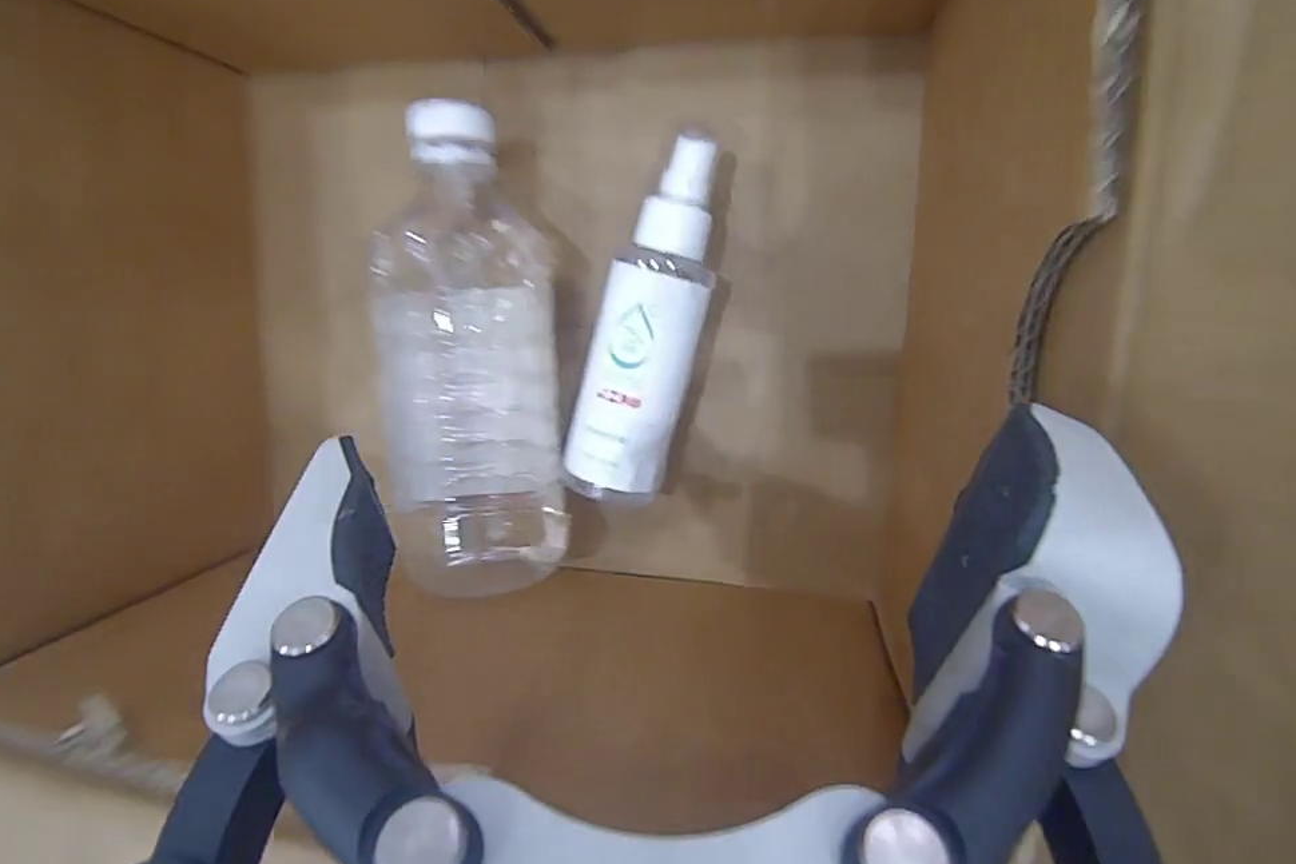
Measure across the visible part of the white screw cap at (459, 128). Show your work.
True size ~ 3.0 cm
Edges: (406, 128), (496, 128)
Size in pixels = 496 - 406 = 90 px
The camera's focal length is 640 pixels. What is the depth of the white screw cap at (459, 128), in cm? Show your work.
Depth = focal length * true size / size in pixels = 640 * 3.0 / 90 = 21.3 cm
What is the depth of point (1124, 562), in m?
0.07
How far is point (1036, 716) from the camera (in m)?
0.06
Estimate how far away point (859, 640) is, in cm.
24.6
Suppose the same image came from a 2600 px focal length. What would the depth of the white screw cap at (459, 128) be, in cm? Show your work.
Depth = focal length * true size / size in pixels = 2600 * 3.0 / 90 = 86.7 cm
